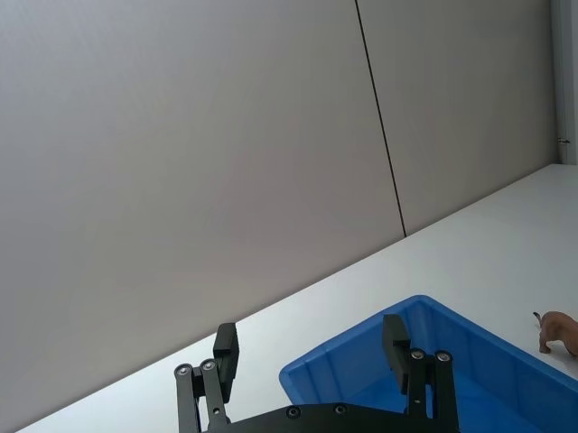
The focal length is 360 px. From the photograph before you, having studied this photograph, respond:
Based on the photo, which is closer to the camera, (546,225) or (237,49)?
(237,49)

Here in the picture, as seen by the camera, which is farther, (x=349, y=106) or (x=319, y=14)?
(x=349, y=106)

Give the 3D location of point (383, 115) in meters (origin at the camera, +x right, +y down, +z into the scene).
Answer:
(0.160, -0.164, 0.612)

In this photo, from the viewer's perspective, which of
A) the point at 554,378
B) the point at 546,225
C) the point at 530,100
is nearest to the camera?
the point at 554,378

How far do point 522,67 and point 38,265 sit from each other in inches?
35.81

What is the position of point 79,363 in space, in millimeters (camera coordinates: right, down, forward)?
(-293, 212, 491)

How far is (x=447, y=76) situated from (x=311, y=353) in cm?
55.8

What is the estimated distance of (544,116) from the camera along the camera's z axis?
769 mm

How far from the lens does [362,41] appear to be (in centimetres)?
57.0

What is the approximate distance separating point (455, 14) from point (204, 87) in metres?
0.470

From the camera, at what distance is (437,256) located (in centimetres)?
57.9

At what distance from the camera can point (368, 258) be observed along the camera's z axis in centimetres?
64.1

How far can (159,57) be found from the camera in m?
0.460

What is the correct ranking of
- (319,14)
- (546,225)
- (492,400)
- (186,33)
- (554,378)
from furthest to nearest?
(546,225)
(319,14)
(186,33)
(492,400)
(554,378)

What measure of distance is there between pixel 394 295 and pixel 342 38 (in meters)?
0.402

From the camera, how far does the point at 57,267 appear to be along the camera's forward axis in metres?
0.458

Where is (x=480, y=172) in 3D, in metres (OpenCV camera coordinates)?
(0.391, -0.079, 0.730)

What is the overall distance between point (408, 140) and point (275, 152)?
0.260m

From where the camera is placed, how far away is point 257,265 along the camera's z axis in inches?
22.50

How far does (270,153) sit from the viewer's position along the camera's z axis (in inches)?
21.45

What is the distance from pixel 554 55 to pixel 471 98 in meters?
0.231

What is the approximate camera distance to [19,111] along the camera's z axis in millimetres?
413

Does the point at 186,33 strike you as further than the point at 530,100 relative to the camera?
No
